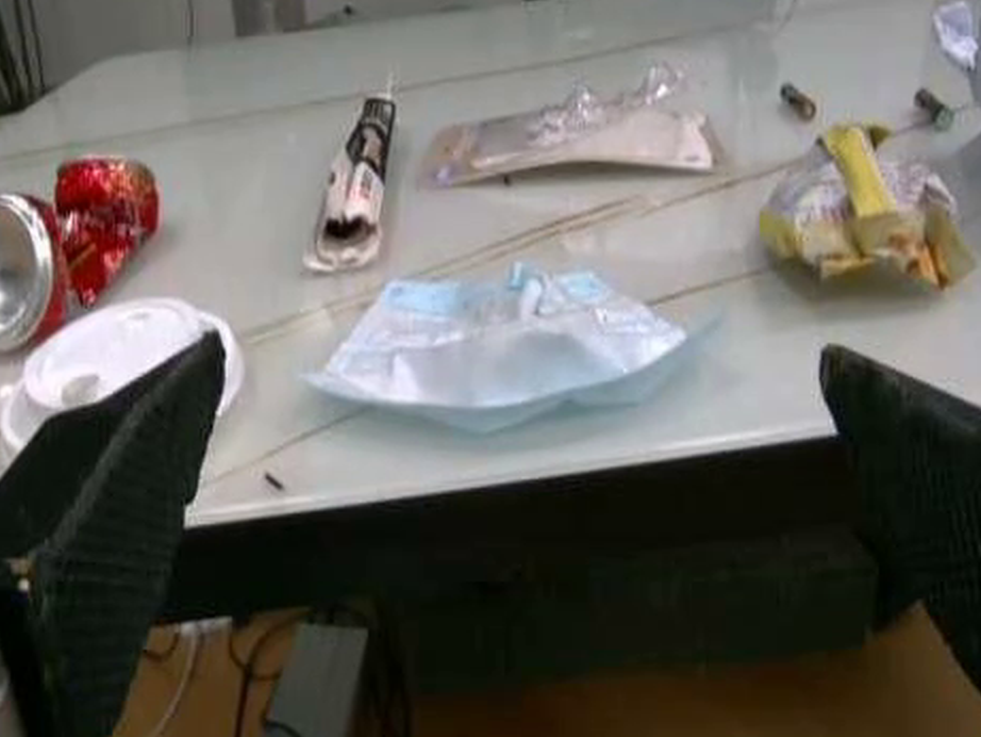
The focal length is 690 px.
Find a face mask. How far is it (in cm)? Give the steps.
Location: (507, 346)
Edge pixels: (306, 375), (715, 317)
Size in the image = sqrt((715 - 306)^2 + (375 - 317)^2) = 413 px
Real size: about 17.2 cm
Depth = focal length * real size / size in the image = 690 * 17.2 / 413 = 28.7 cm
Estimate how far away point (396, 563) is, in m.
0.246
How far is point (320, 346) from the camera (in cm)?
30.7
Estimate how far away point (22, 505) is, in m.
0.076
